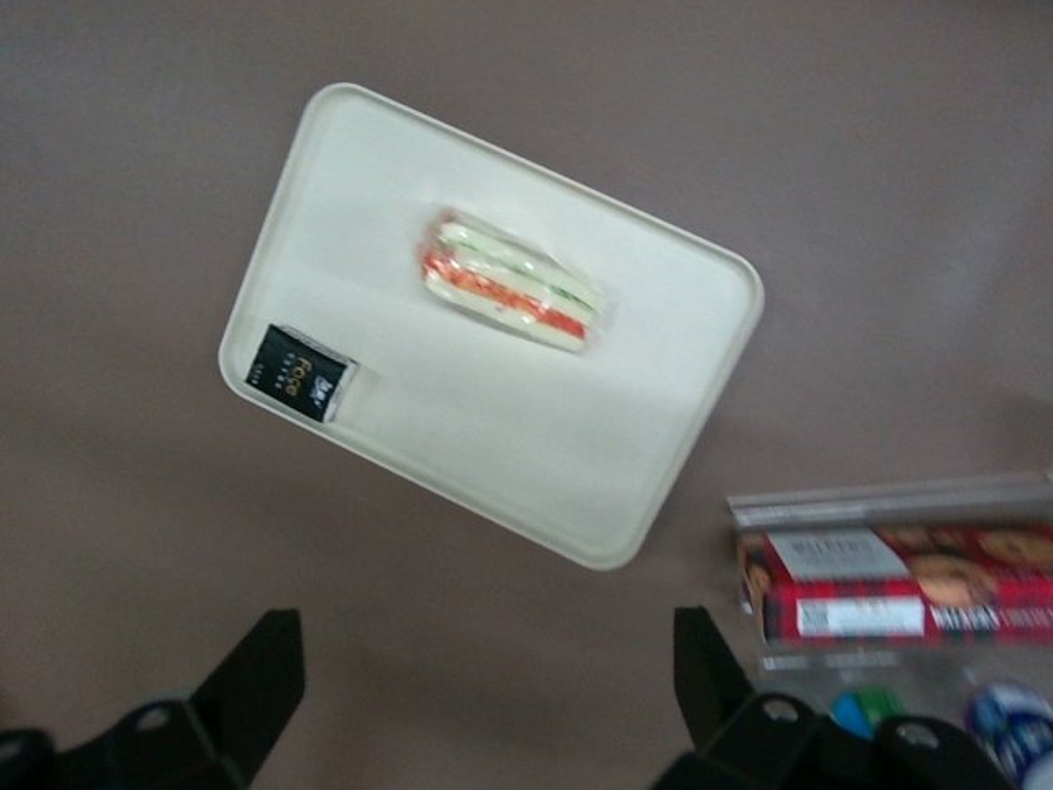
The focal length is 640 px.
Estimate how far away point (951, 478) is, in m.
0.475
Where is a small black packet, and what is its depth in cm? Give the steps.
Position in the image: (300, 372)
Endpoints: (256, 352), (335, 394)
Span in the image = √((335 − 256)² + (394 − 352)²) = 89 px
Real span ≈ 7.1 cm
Distance from the camera = focal length × real span / span in the image = 640 × 7.1 / 89 = 51.1 cm
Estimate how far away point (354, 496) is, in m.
0.538
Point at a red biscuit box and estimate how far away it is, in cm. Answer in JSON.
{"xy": [905, 583], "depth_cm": 38.3}
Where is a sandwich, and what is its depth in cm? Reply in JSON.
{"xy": [507, 285], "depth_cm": 43.7}
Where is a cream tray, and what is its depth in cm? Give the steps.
Position in the image: (543, 446)
Endpoints: (266, 217), (699, 430)
Span in the image = √((699 − 266)² + (430 − 217)²) = 483 px
Real span ≈ 38.7 cm
Distance from the camera = focal length × real span / span in the image = 640 × 38.7 / 483 = 51.3 cm
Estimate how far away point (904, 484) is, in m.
0.479
